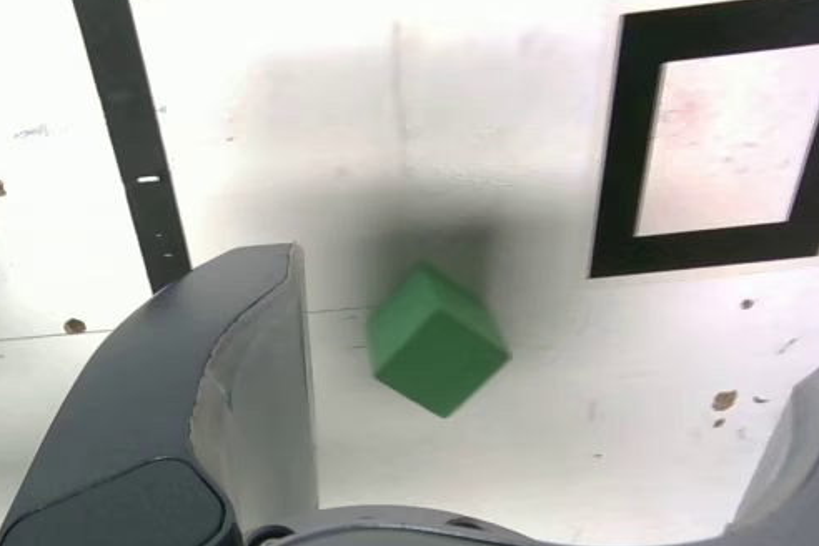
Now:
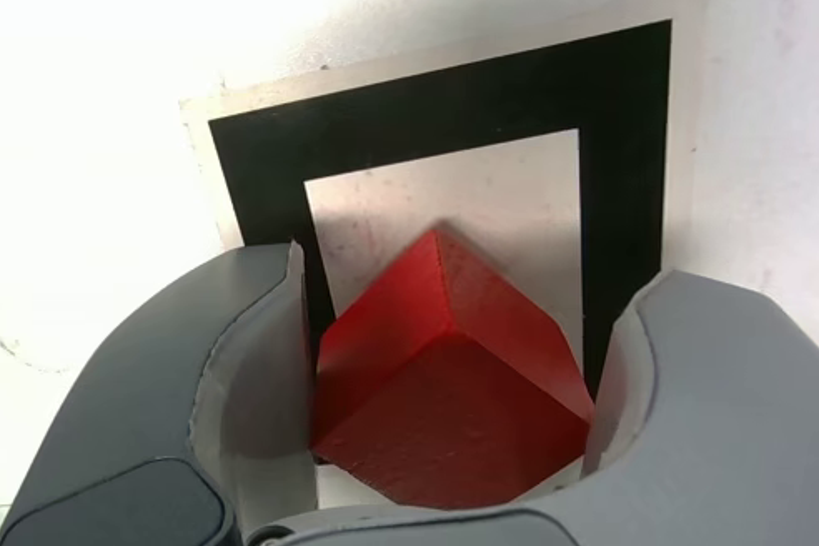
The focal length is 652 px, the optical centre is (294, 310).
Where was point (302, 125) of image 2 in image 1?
[678, 24]
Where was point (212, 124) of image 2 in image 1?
[623, 16]
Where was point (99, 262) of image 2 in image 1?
[506, 108]
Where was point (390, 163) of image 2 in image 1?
[722, 55]
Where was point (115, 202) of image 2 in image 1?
[537, 65]
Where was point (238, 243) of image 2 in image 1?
[606, 103]
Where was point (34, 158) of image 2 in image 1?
[495, 27]
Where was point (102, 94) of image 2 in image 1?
out of view
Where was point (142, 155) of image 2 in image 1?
[569, 33]
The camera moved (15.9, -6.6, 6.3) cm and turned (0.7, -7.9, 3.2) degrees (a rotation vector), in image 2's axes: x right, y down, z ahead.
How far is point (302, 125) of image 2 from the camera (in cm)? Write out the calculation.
Same point in image 1: (678, 24)
Lens distortion: small
Without the rotation = (678, 24) rotated by (-0.7, 7.9, -3.2) degrees = (789, -19)
Parallax in x = 789 - 302 = 487 px
Pixels from centre = 789 - 294 = 495 px
Depth = (focal length * move right - pixels from centre * move ahead) / parallax = (652 * 15.9 - 495 * 6.3) / 487 = (10366.8 - 3118.5) / 487 = 7248.3 / 487 = 14.9 cm
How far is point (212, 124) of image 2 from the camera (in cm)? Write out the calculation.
Same point in image 1: (623, 16)
Lens distortion: small
Without the rotation = (623, 16) rotated by (-0.7, 7.9, -3.2) degrees = (724, -20)
Parallax in x = 724 - 212 = 512 px
Pixels from centre = 724 - 294 = 430 px
Depth = (focal length * move right - pixels from centre * move ahead) / parallax = (652 * 15.9 - 430 * 6.3) / 512 = (10366.8 - 2709) / 512 = 7657.8 / 512 = 15.0 cm
